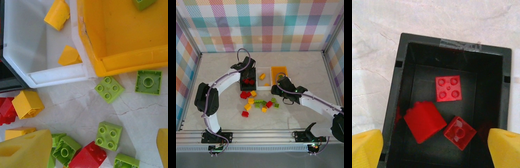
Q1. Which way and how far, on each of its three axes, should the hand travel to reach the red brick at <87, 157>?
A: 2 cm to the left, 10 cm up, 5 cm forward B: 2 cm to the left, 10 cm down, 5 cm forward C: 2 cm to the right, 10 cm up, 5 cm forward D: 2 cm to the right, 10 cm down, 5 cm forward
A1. B: 2 cm to the left, 10 cm down, 5 cm forward

